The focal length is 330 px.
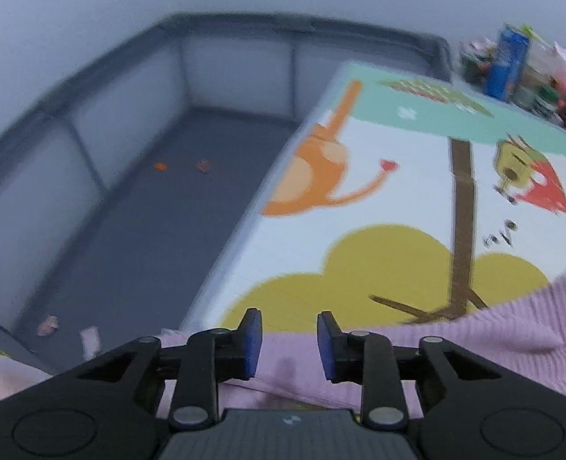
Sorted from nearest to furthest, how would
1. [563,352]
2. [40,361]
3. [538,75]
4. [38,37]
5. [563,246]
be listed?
[563,352]
[563,246]
[538,75]
[38,37]
[40,361]

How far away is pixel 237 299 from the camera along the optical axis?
0.970ft

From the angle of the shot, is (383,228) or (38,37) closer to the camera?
(383,228)

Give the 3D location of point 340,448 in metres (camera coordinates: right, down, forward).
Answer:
(0.010, 0.038, 0.049)

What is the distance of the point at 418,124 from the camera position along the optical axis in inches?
18.52

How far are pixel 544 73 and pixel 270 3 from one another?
117.3 centimetres

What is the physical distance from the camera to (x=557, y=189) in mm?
380

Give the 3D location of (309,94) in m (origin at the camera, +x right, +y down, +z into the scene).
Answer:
(0.123, -0.649, 1.514)

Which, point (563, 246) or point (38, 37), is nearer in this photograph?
point (563, 246)

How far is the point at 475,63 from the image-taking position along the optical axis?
567mm

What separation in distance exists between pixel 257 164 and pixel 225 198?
243mm

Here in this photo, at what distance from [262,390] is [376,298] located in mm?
126

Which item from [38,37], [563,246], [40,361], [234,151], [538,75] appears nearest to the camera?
[563,246]

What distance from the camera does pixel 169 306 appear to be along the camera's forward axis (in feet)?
3.531

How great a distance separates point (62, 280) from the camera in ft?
3.720

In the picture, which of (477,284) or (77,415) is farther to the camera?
(477,284)

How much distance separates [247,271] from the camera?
31.4cm

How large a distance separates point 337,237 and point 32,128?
1122 mm

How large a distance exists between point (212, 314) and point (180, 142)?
153.2cm

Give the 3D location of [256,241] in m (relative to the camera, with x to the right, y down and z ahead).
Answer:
(-0.026, 0.011, 0.335)

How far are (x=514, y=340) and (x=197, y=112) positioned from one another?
188.1 centimetres

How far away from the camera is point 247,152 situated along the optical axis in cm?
156.7

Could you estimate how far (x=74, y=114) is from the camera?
103.8cm
